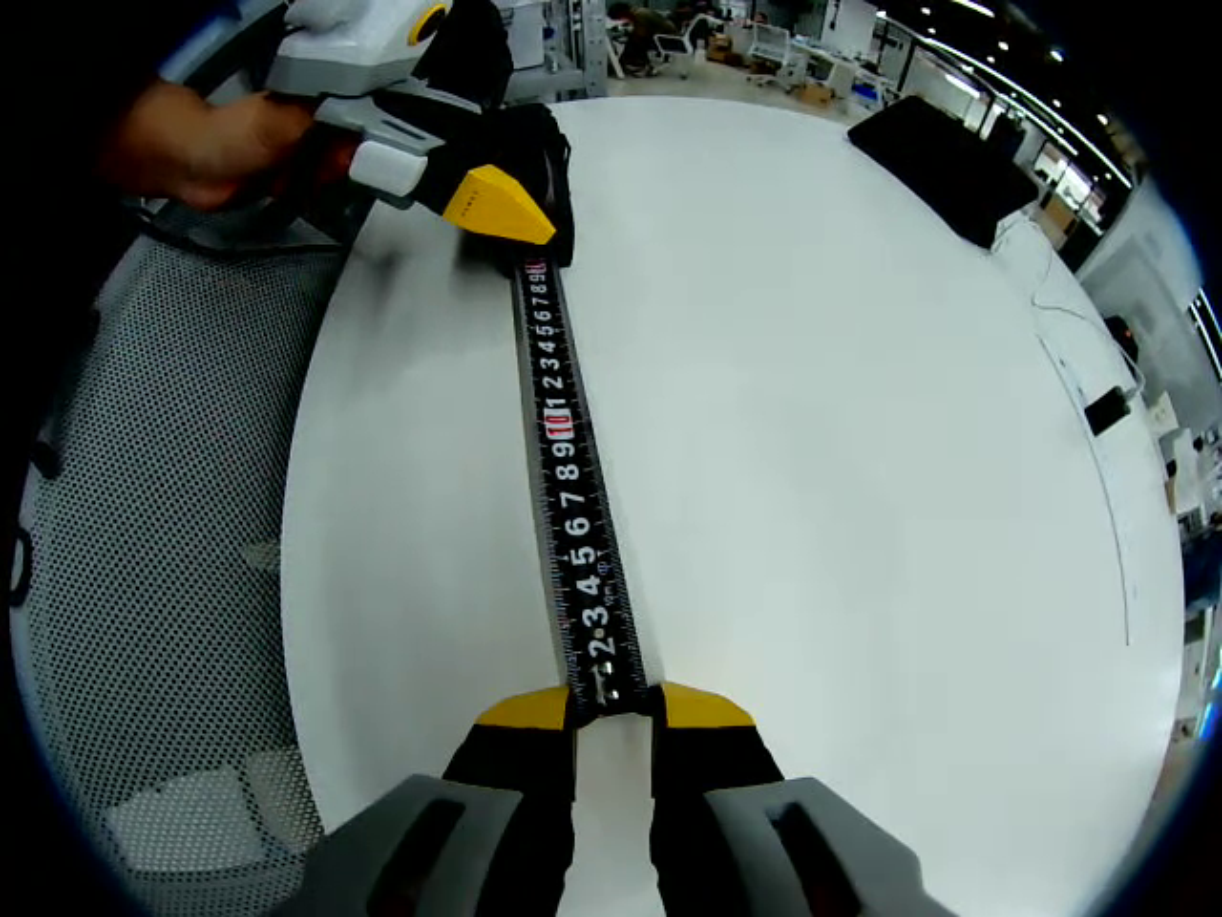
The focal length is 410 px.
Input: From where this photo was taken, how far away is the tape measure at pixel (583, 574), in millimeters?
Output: 116 millimeters
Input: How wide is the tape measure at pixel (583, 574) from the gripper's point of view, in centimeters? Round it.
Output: 2 centimeters
